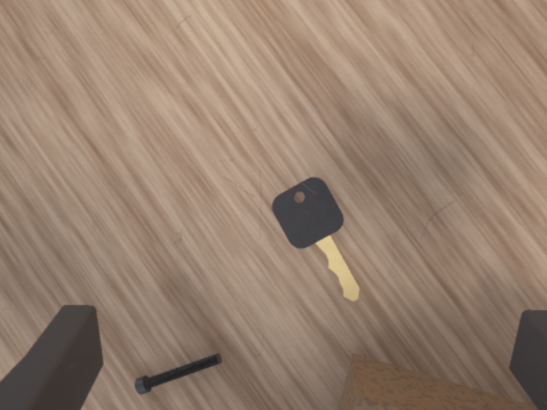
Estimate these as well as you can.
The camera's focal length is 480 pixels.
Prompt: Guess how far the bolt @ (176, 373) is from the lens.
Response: Approx. 17.1 cm

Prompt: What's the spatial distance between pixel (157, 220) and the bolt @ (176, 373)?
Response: Approx. 5.6 cm

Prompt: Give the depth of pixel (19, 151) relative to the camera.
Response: Approx. 18.4 cm

